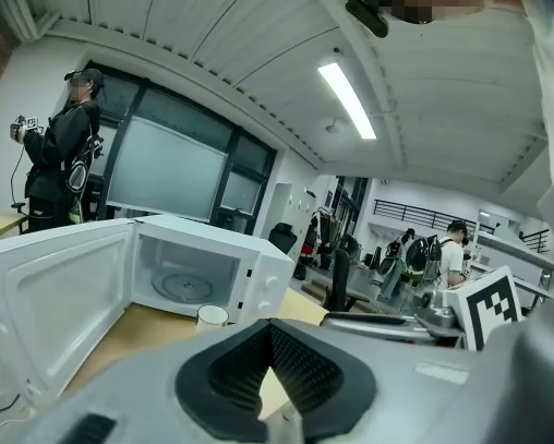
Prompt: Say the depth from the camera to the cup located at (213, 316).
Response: Looks like 0.329 m.

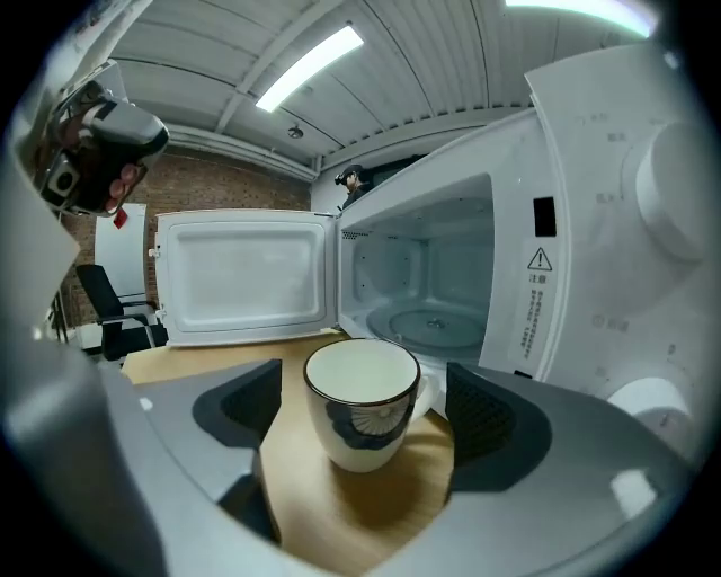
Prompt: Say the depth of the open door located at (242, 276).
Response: Looks like 0.274 m.

